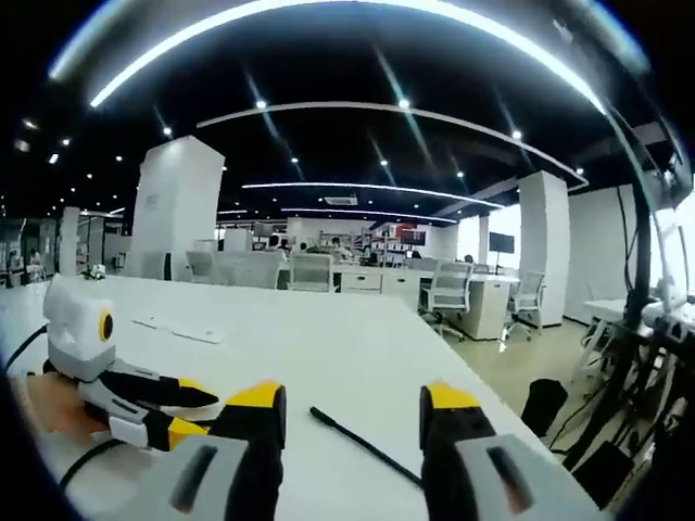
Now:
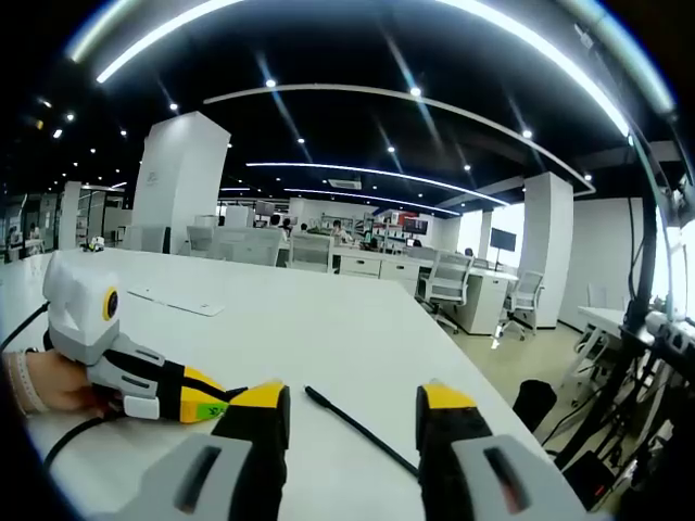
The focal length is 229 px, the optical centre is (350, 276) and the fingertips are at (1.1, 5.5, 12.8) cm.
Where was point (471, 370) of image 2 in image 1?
[474, 379]
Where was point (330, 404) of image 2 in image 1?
[335, 423]
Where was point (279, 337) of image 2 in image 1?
[283, 359]
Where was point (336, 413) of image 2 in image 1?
[340, 431]
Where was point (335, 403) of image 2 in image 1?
[339, 422]
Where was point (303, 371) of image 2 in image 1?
[307, 391]
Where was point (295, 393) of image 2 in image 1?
[299, 413]
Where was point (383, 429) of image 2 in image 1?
[387, 443]
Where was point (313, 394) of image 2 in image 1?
[318, 414]
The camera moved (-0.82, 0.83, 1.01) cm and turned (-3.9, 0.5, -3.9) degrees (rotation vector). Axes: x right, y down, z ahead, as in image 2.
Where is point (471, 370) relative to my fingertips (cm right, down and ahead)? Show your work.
In image 1: (474, 379)
Lens distortion: significant, but it mostly cancels in the depth
Corrected for the turn = (474, 379) rotated by (3.9, -0.5, 3.9) degrees = (461, 368)
Shift in x = 461 - 471 = -10 px
Pixels from centre = 461 - 350 = 111 px
Depth = (focal length × move right - pixels from centre × move ahead) / shift = (229 × (-0.82) - 111 × 1.01) / (-10) = (-187.78 - 112.11) / (-10) = -299.89 / (-10) = 30.0 cm
Right of the camera ≈ 18.9 cm
Down from the camera ≈ 14.7 cm
From the fingertips = (right, down, depth) - fingertips = (18.9, 14.7, 30.0) - (1.1, 5.5, 12.8) = (17.8, 9.2, 17.2) cm
If I closed now, would that point be between the fingertips? no
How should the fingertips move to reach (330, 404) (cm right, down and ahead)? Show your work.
In image 1: (335, 423)
Lens distortion: too large to triangulate
Estimated depth ≈ 19.6 cm
Right of the camera ≈ -1.9 cm
Down from the camera ≈ 12.3 cm
From the fingertips = (right, down, depth) - fingertips = (-1.9, 12.3, 19.6) - (1.1, 5.5, 12.8) = (-3.0, 6.8, 6.8) cm
If I closed now, would that point be between the fingertips? no
